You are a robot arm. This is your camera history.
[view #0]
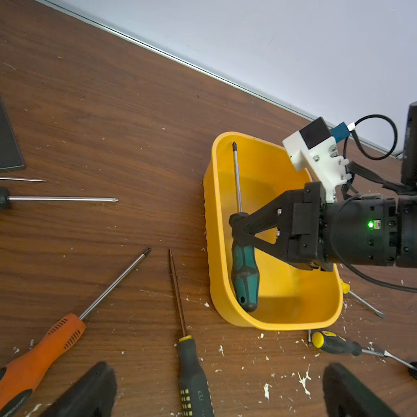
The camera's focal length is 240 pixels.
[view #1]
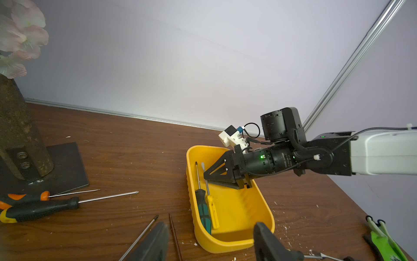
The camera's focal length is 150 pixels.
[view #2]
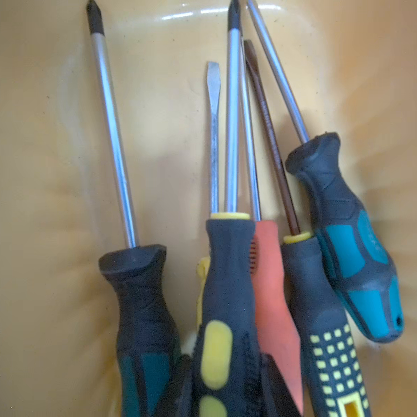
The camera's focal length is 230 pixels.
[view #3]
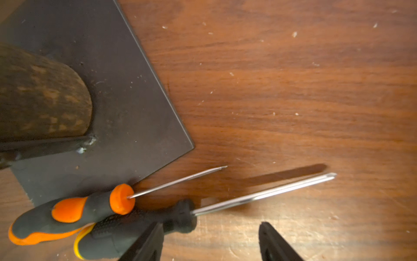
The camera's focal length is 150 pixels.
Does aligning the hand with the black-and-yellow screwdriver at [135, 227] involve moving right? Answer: Nope.
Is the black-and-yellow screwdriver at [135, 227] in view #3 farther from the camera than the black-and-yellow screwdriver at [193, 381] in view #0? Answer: Nope.
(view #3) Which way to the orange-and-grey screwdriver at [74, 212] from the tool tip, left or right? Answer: Left.
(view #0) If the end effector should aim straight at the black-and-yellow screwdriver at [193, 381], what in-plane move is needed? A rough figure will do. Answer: Left by 21mm and down by 134mm.
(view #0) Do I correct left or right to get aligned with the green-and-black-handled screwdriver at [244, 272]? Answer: Right.
